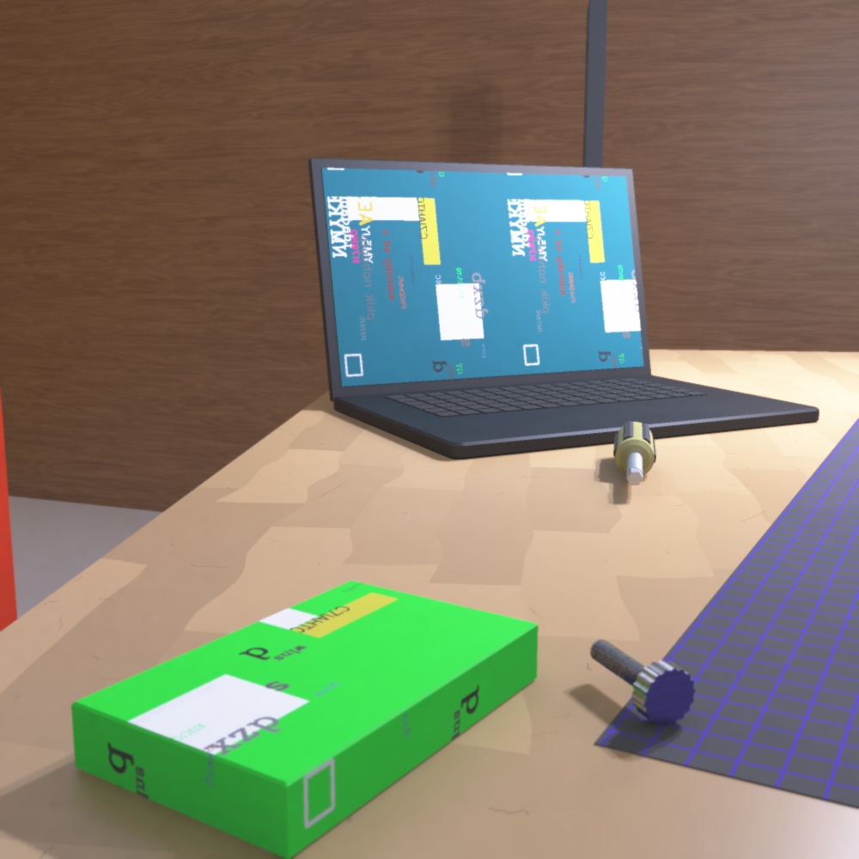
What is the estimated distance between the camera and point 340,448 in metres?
0.756

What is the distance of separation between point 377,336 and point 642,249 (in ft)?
6.982

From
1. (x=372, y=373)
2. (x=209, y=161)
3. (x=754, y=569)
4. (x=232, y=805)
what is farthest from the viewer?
(x=209, y=161)

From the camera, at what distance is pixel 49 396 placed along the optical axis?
3696 millimetres

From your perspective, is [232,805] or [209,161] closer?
[232,805]

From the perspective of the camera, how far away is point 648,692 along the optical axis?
32.6 centimetres

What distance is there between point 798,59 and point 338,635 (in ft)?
9.010

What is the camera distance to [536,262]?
1.009m

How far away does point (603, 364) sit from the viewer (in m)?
1.037

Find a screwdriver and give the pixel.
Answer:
(634, 451)

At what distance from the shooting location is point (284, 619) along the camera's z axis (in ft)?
1.199

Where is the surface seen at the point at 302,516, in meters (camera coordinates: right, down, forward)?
(-0.069, 0.048, 0.576)

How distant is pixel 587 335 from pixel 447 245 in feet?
0.559

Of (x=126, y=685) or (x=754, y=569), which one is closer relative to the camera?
(x=126, y=685)

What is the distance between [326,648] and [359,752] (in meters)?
0.062

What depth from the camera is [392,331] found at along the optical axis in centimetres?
94.0

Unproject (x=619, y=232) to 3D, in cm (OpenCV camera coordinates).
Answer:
(19.1, -19.8, 105.3)

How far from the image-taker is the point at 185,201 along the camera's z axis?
11.082ft

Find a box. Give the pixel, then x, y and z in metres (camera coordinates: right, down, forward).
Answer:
(304, 710), at (-0.035, 0.079, 0.296)
